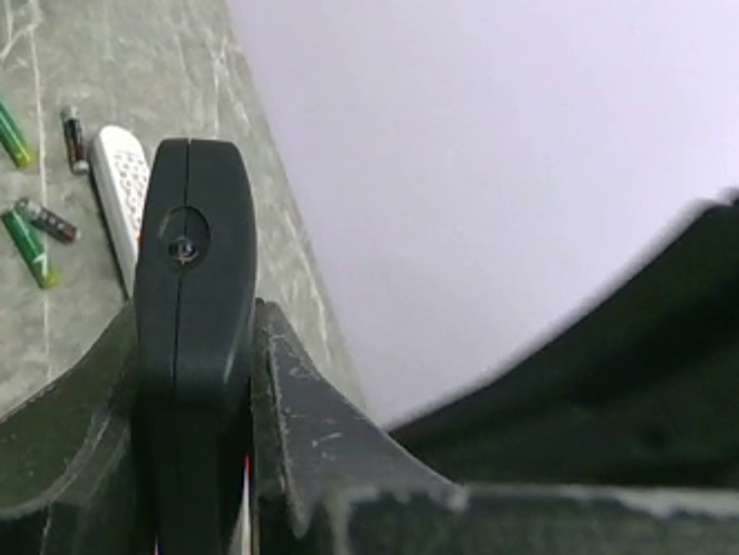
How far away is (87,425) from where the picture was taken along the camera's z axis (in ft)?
0.292

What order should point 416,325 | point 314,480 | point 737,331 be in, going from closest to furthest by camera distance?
1. point 314,480
2. point 737,331
3. point 416,325

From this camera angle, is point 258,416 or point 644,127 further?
point 644,127

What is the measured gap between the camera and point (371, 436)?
0.091 m

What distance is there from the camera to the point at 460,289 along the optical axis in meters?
0.851

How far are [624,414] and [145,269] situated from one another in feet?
0.536

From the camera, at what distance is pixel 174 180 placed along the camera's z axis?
101 millimetres

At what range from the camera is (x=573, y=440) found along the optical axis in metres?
0.233

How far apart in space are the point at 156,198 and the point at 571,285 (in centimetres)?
75.5

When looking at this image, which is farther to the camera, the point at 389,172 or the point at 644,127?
the point at 389,172

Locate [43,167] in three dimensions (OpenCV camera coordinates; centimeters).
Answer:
(-17.8, -6.0, 45.5)

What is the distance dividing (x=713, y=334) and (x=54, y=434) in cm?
17.9

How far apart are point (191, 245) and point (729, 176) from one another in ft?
2.523

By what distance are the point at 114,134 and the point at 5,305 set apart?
14.9 centimetres

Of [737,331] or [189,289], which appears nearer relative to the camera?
[189,289]

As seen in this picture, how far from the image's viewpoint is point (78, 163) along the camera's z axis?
1.572 ft

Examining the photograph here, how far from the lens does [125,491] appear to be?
85 mm

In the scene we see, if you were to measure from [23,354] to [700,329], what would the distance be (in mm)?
292

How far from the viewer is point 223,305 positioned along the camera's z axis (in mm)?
96

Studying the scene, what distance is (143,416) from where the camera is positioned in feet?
0.313

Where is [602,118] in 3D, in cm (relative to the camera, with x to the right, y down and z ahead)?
(20.8, -14.5, 81.3)

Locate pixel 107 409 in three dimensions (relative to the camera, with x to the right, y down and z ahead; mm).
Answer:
(-29, 15, 94)

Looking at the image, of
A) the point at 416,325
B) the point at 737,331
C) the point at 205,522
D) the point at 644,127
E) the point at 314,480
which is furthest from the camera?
the point at 416,325
